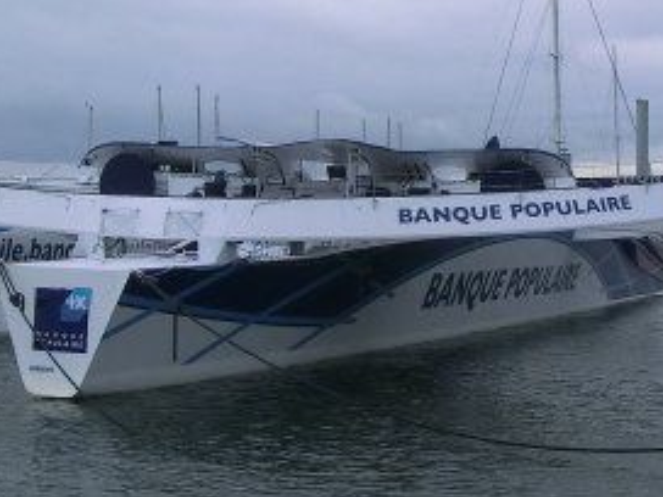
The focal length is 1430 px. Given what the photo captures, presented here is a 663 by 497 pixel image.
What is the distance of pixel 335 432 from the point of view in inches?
590

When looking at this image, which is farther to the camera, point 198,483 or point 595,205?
point 595,205

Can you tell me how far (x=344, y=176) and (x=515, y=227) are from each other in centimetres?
478

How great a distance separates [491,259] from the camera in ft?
89.4

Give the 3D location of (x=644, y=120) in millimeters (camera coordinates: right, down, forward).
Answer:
(9961, -4068, 45478)

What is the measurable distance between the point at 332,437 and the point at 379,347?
8851mm

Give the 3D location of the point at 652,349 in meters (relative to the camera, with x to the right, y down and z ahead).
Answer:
(5.48, 1.73, 24.51)

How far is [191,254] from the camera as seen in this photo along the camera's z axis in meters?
18.3

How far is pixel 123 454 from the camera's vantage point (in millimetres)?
13371

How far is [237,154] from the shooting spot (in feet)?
71.1

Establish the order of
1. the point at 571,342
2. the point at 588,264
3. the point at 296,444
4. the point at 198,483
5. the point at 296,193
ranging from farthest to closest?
the point at 588,264
the point at 571,342
the point at 296,193
the point at 296,444
the point at 198,483

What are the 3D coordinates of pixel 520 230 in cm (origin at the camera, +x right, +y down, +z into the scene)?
(226, -22, 1714)

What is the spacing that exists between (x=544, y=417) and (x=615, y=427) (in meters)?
1.14

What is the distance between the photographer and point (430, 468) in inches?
503

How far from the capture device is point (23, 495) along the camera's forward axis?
11468 millimetres

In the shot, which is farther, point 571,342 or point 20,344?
point 571,342

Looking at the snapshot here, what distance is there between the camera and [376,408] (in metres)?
16.8

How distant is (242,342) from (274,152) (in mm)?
3073

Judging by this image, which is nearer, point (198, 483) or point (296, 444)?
point (198, 483)

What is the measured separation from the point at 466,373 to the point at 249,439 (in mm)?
6832

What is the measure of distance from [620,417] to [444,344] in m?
9.20

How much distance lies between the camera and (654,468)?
40.4 feet

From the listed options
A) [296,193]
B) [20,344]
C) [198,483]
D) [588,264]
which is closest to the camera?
[198,483]
